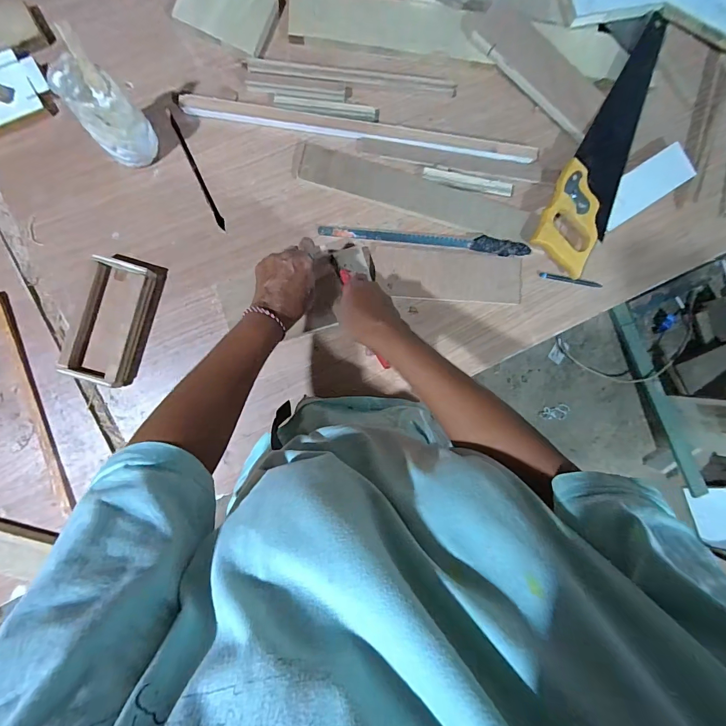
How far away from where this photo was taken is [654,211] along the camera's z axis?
57.3 centimetres

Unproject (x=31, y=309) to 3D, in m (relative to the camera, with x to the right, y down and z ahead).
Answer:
(-0.434, -0.069, 0.501)

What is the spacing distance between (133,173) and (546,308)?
621mm

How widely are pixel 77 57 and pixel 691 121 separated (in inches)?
33.81

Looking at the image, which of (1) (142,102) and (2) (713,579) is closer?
(2) (713,579)

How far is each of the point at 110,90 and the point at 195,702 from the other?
1.857ft

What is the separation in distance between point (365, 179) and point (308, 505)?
480 millimetres

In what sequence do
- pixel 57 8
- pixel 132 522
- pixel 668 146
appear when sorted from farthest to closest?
1. pixel 668 146
2. pixel 57 8
3. pixel 132 522

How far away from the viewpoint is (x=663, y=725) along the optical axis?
118 mm

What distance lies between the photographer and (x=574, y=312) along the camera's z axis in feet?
1.880

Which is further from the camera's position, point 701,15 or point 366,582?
point 701,15

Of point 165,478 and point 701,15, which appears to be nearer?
point 165,478

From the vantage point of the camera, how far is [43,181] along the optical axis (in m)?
0.507

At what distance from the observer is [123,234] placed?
51.9cm

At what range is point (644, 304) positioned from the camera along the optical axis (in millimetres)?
1350

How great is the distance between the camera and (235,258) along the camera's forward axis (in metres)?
0.530

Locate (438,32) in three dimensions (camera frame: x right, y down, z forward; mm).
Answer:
(110, -469, 540)

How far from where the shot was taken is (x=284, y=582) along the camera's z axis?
18.9 cm

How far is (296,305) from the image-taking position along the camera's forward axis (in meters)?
0.415

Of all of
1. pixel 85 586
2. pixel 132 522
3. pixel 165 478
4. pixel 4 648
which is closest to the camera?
pixel 4 648

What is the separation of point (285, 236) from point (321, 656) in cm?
49.8

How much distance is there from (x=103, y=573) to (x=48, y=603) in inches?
0.88

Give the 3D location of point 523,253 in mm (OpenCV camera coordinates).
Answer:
(244, -164, 551)
